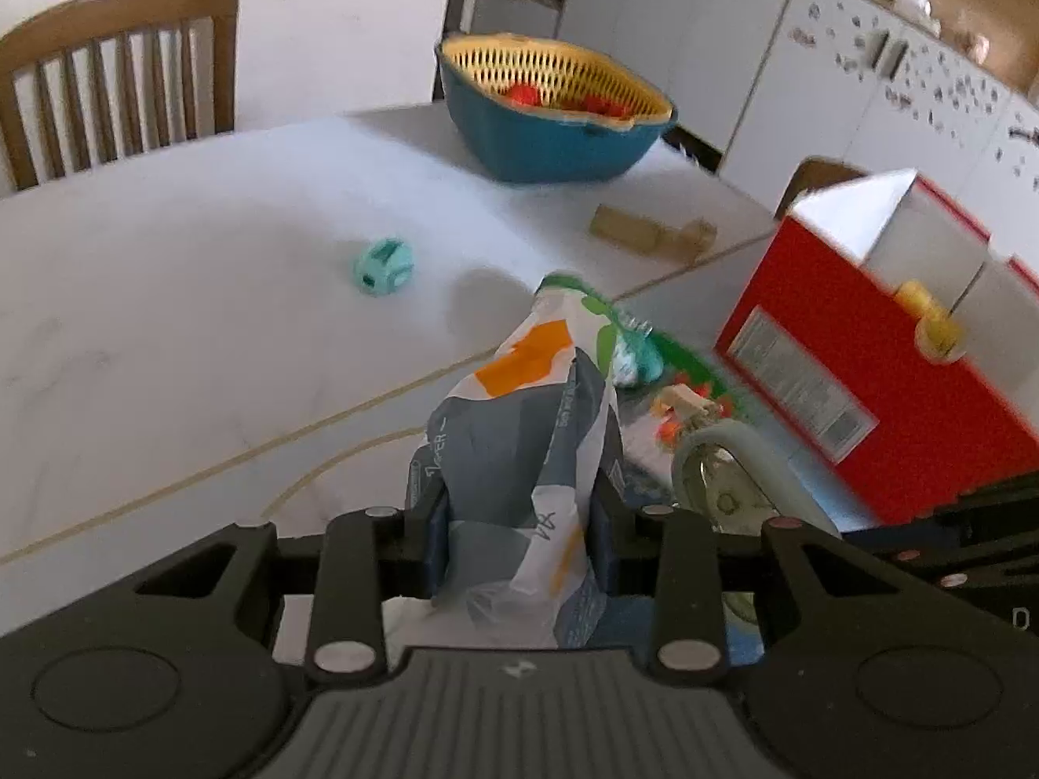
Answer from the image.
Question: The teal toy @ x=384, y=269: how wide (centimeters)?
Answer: Somewhere near 3.8 cm.

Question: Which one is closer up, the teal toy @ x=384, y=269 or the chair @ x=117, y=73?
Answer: The teal toy, I think.

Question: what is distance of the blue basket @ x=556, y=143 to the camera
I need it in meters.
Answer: Around 0.399 m.

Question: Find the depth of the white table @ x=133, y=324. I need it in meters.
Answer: I'd say 0.275 m.

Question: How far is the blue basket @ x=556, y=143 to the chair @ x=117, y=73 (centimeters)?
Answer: My estimate is 88.5 cm.

